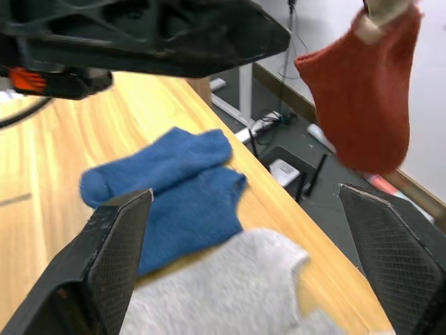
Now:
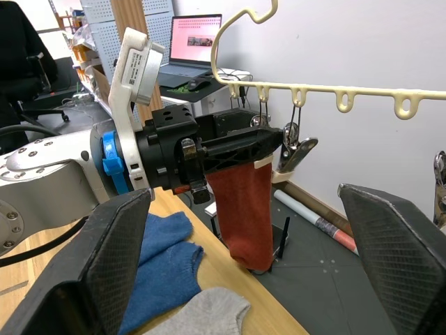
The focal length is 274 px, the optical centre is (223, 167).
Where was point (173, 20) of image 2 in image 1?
out of view
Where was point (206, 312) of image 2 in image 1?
[250, 258]
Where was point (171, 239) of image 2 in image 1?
[205, 162]
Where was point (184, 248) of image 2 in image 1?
[221, 175]
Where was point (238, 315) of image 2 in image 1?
[294, 269]
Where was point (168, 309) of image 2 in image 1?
[200, 249]
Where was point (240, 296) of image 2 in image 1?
[295, 244]
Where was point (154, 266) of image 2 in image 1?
[182, 193]
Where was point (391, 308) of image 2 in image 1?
on the gripper
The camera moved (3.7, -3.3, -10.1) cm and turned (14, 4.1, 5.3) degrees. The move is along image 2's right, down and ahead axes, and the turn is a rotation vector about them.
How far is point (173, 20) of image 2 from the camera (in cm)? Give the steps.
Match in image 1: out of view, so can't triangulate
Depth by eye ≈ 131.1 cm
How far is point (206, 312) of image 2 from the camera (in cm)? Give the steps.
Match in image 1: (250, 258)
Lens distortion: small
Corrected for the turn = (250, 258) rotated by (-14, -4.1, -5.3) degrees = (245, 337)
Shift in x = 245 - 206 = 39 px
Pixels from centre = 245 - 223 = 22 px
Depth = (focal length · move right - pixels from centre · move ahead) / shift = (274 · 3.7 - 22 · (-10.1)) / 39 = (1013.8 - (-222.2)) / 39 = 1236 / 39 = 31.7 cm
